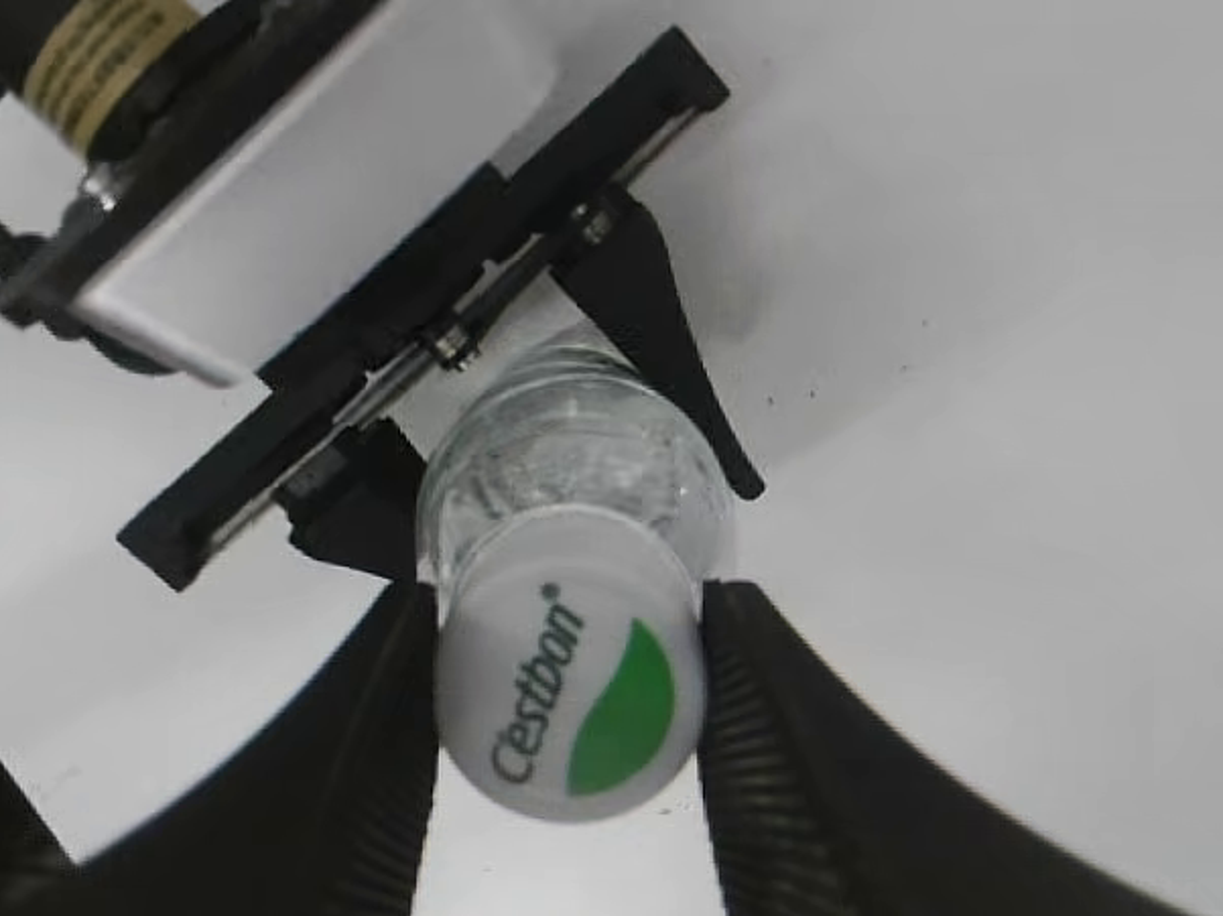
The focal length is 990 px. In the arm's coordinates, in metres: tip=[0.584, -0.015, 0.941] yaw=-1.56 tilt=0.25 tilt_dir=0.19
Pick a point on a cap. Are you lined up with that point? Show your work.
Cap: at (567, 689)
Spot straight below the gripper: (572, 659)
Error right in the picture ~ 0.000 m
Error up in the picture ~ 0.003 m
Picture right, in the arm's axes = (cos(yaw), sin(yaw)) = (cos(-1.56), sin(-1.56)) = (0.011, -1.000)
Picture up, in the arm's axes = (-sin(yaw), cos(yaw)) = (1.000, 0.011)
Move = error right * picture right + error up * picture up = 0.000 * (0.011, -1.000) + 0.003 * (1.000, 0.011) = (0.003, 0.000) m
Goal = tip + move = (0.584, -0.015) + (0.003, 0.000) = (0.587, -0.015) m
Length of the move = sqrt(0.003**2 + 0.000**2) = 0.003 m
Lined up (within 0.02 m)? 0.003 < 0.02, so yes
